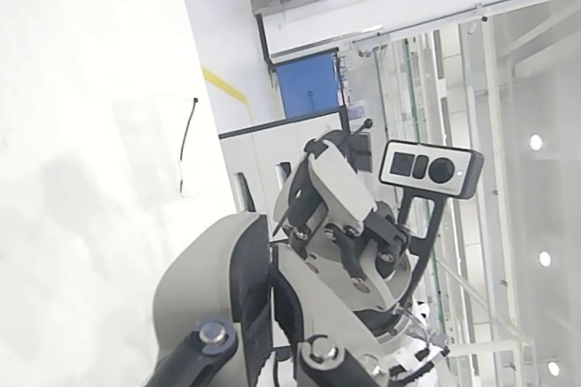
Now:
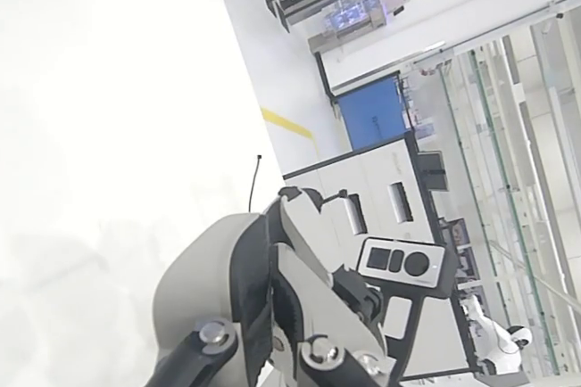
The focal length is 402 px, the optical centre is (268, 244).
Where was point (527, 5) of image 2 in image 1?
[457, 3]
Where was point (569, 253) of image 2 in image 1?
[464, 239]
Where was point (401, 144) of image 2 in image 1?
[333, 120]
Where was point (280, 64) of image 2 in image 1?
[219, 19]
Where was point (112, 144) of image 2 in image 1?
[25, 57]
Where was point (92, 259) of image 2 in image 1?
out of view
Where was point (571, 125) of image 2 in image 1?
[479, 123]
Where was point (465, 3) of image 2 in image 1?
out of view
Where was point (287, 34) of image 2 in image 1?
out of view
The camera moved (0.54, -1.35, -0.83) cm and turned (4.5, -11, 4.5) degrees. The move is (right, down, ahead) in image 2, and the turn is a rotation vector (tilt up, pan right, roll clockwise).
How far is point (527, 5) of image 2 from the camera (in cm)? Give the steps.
Match in image 1: (457, 3)
Lens distortion: small
Corrected for the turn = (457, 3) rotated by (-4.5, 11, -4.5) degrees = (529, 3)
Parallax in x = 529 - 527 = 2 px, too small to triangulate
Estimated depth ~ 301.9 cm
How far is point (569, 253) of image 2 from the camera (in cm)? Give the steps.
Match in image 1: (464, 239)
Lens distortion: small
Corrected for the turn = (464, 239) rotated by (-4.5, 11, -4.5) degrees = (571, 251)
Parallax in x = 571 - 569 = 2 px, too small to triangulate
Estimated depth ~ 434.6 cm
